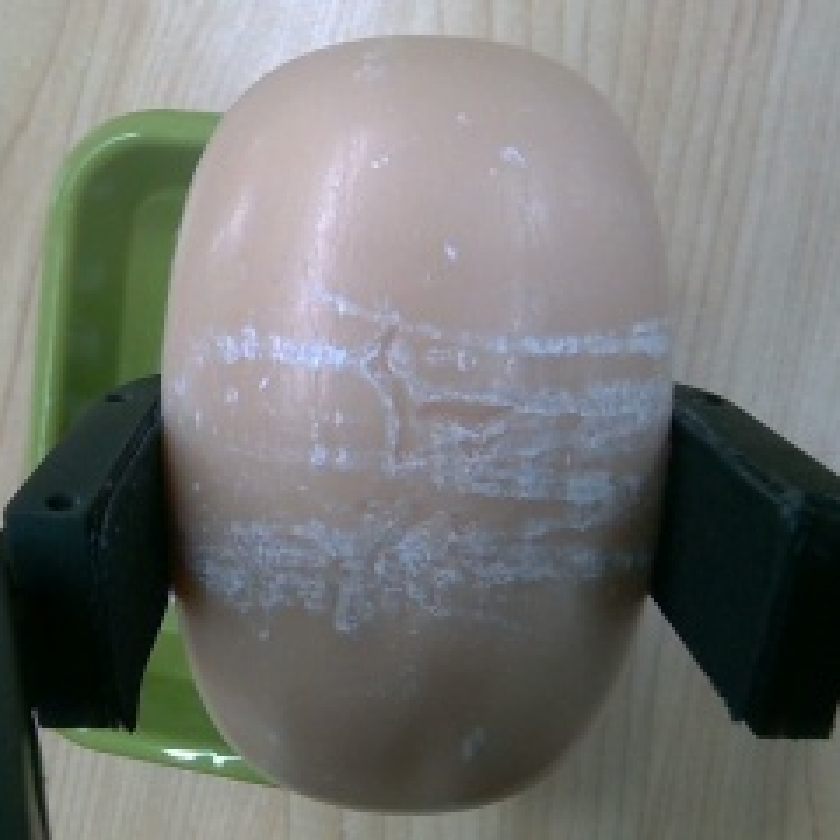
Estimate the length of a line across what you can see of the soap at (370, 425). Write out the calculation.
Physical span ≈ 5.1 cm
Edge pixels: (166, 425), (666, 425)
Span in pixels = 666 − 166 = 500 px
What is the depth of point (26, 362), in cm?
18.9
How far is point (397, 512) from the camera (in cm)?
7.1
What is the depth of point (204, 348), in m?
0.07
